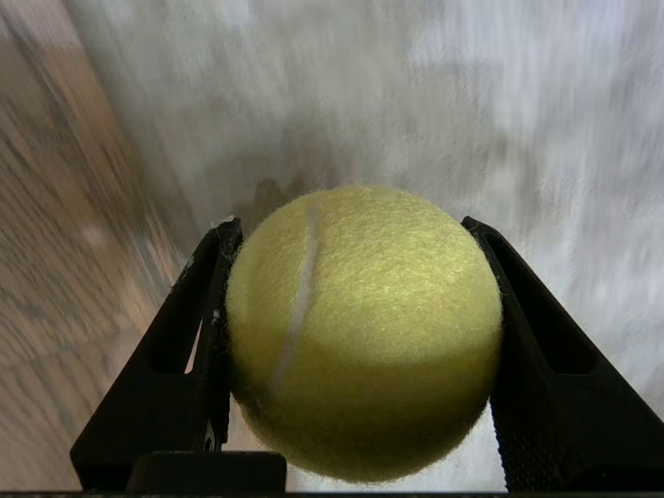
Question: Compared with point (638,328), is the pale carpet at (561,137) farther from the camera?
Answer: No.

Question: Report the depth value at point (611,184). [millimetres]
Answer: 259 mm.

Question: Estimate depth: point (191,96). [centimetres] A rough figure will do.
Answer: 18 cm.

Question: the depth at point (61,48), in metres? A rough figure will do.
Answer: 0.16 m.

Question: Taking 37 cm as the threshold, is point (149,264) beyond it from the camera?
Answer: No.

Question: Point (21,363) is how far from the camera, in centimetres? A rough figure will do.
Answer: 21 cm.

